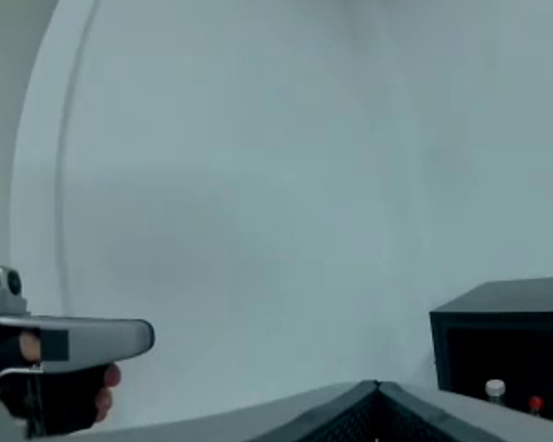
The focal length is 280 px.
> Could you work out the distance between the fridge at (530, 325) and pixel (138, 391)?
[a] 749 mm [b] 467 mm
a
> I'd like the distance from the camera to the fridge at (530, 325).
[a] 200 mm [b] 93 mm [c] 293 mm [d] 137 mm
c
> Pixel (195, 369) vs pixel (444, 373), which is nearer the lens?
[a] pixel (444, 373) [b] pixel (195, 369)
a
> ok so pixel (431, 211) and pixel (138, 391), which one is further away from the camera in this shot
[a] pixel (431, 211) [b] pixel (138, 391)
a
